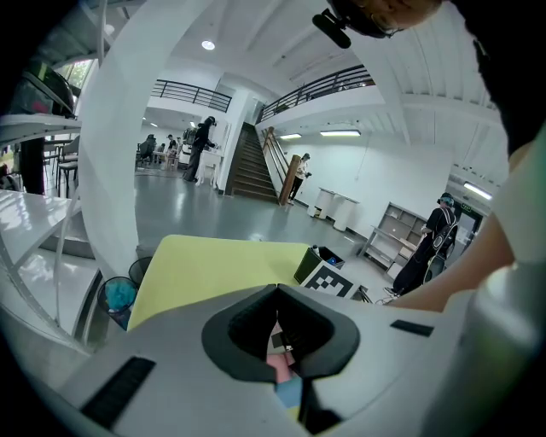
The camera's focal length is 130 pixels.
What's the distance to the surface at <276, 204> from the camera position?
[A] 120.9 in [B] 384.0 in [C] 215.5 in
[A] 120.9 in
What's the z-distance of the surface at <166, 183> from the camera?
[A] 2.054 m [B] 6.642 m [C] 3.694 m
[A] 2.054 m
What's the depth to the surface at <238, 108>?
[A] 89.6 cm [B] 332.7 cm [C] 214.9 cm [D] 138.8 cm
[C] 214.9 cm
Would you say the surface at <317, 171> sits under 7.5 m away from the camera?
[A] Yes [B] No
[A] Yes
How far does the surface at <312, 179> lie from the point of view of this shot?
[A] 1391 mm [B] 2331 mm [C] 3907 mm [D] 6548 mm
[C] 3907 mm
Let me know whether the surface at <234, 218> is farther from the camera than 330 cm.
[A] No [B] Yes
[A] No
